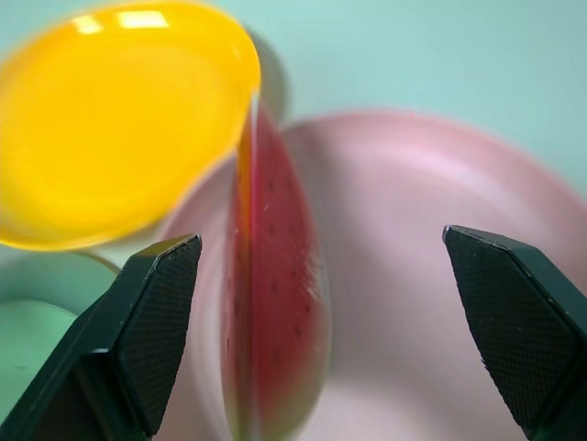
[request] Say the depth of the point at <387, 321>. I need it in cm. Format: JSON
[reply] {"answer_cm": 15.2}
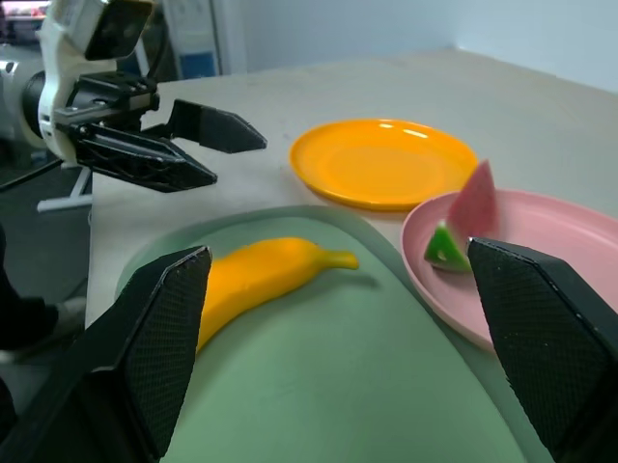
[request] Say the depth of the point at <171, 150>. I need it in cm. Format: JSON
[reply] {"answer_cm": 20.5}
